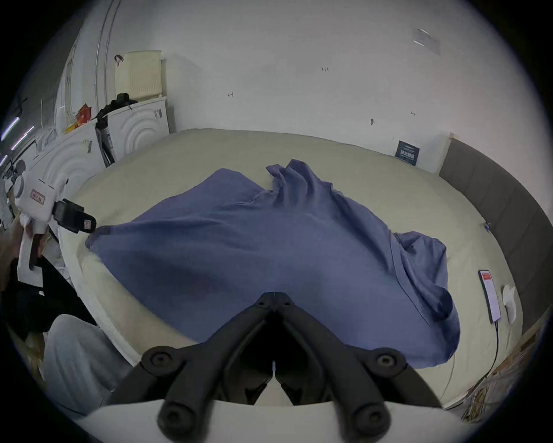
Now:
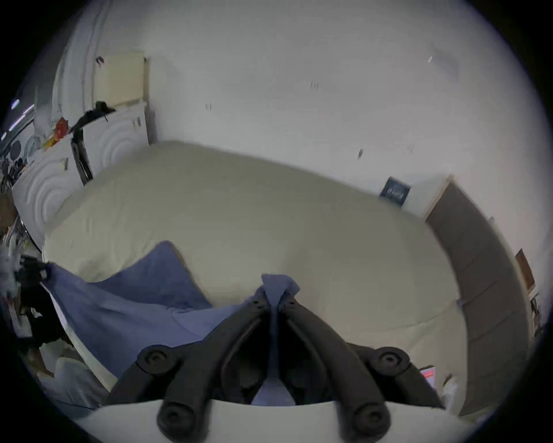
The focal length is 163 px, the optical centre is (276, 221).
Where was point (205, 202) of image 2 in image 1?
[249, 152]
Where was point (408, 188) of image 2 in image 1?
[417, 148]
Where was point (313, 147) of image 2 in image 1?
[329, 119]
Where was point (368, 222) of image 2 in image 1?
[391, 169]
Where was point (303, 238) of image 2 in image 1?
[344, 170]
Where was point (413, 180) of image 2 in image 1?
[420, 142]
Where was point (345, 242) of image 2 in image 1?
[378, 176]
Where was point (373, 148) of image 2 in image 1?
[381, 116]
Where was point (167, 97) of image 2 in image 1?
[186, 90]
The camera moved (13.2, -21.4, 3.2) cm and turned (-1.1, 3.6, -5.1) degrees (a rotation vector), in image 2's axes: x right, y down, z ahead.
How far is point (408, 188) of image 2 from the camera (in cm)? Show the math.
Match in image 1: (417, 148)
Lens distortion: too large to triangulate
Depth ≈ 77.9 cm
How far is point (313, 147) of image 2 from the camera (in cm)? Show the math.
Match in image 1: (329, 119)
Lens distortion: too large to triangulate
Depth ≈ 84.2 cm
